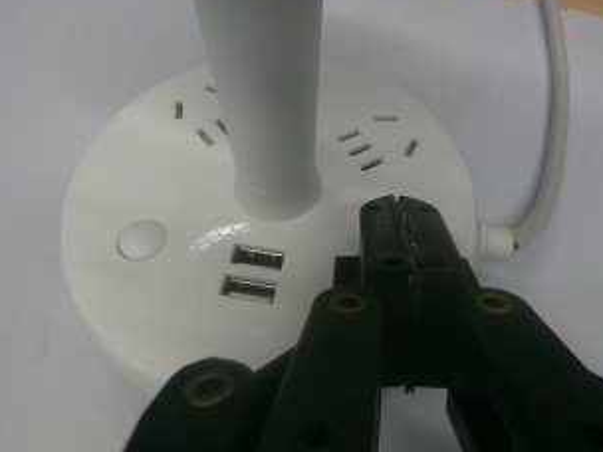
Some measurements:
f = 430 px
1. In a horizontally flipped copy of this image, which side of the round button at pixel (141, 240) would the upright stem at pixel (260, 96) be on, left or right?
Left
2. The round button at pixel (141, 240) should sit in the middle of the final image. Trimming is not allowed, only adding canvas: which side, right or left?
Left
